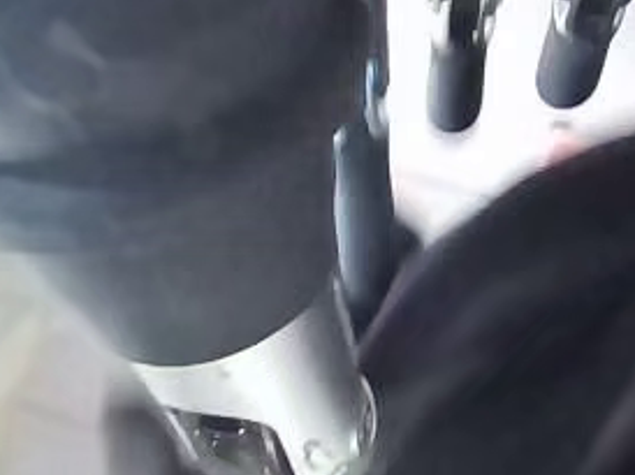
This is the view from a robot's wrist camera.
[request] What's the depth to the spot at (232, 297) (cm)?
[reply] Estimated at 6.4 cm.
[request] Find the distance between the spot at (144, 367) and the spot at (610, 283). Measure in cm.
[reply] That's roughly 7.3 cm.
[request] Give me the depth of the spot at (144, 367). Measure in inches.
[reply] 2.7 in.
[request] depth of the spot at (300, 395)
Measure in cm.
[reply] Its depth is about 7.9 cm.
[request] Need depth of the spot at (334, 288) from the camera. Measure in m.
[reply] 0.073 m or so.
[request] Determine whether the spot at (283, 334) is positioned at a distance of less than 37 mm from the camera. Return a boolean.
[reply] False
